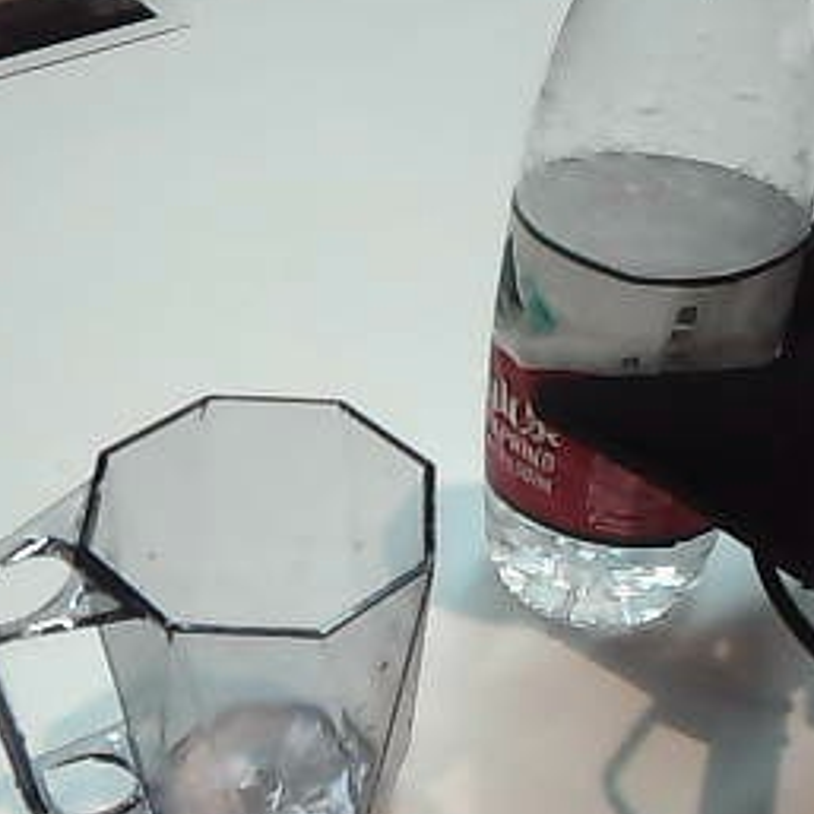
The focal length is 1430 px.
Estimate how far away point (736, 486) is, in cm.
34.5
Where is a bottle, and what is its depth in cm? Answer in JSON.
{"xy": [666, 194], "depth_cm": 32.3}
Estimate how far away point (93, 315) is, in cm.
54.0
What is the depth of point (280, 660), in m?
0.301
